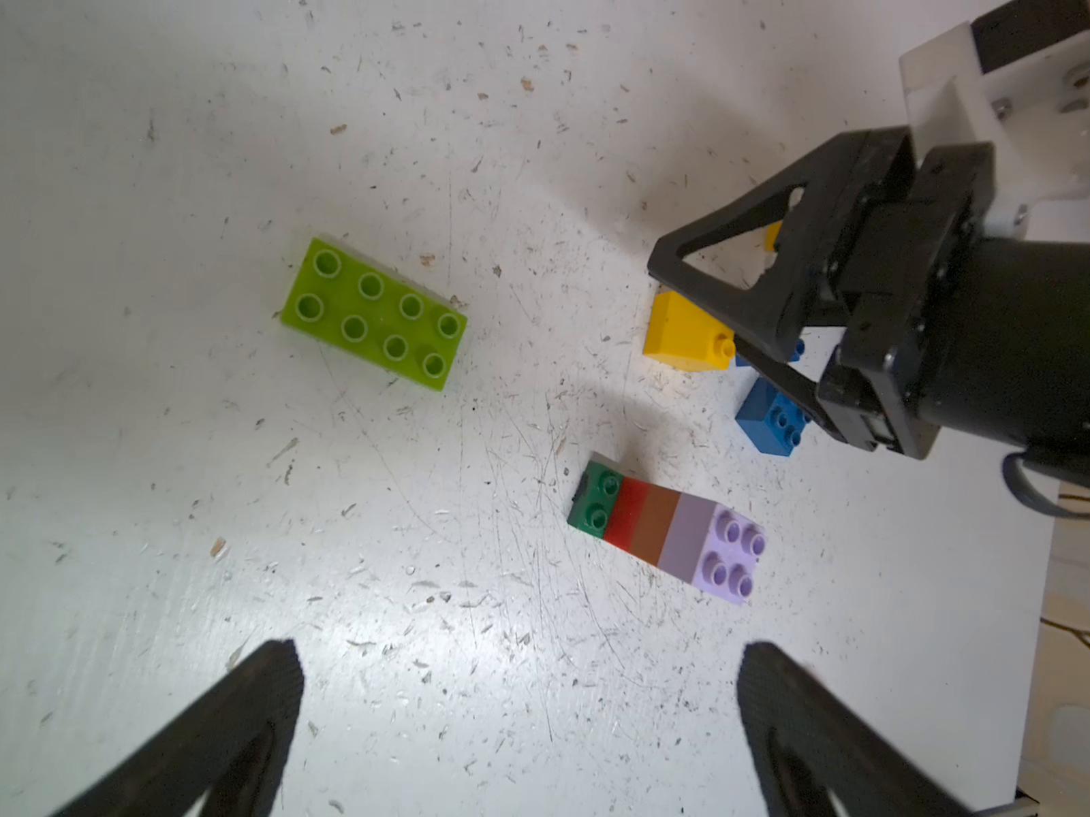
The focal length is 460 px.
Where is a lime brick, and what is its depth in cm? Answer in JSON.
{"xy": [374, 313], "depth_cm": 17.2}
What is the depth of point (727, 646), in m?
0.277
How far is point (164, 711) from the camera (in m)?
0.157
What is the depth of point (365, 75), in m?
0.177
